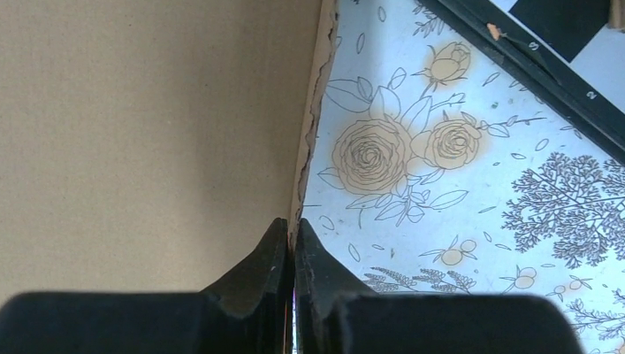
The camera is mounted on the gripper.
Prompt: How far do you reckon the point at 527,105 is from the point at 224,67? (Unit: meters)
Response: About 0.145 meters

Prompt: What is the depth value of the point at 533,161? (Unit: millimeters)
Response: About 200 millimeters

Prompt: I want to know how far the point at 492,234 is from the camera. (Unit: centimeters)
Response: About 21.5 centimeters

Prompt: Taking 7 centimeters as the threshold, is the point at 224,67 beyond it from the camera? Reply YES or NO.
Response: YES

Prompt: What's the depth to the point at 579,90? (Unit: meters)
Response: About 0.167 meters

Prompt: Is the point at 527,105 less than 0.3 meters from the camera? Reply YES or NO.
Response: YES

